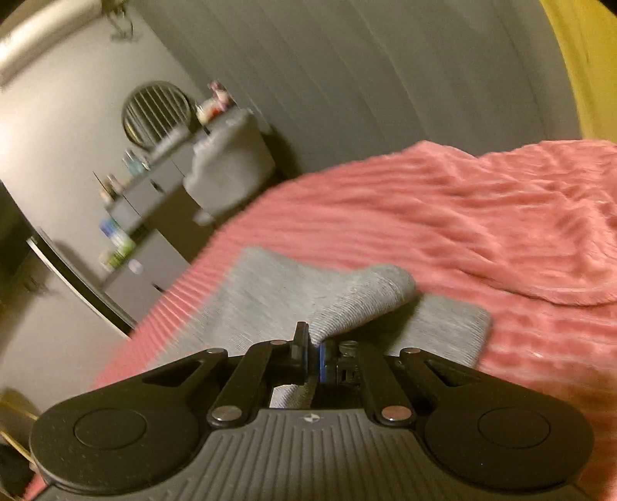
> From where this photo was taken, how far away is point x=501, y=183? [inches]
8.3 in
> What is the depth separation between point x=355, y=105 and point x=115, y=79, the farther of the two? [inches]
10.4 in
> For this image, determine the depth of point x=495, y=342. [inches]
5.4 in
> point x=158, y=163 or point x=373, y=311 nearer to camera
point x=373, y=311
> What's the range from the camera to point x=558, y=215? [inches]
6.2 in
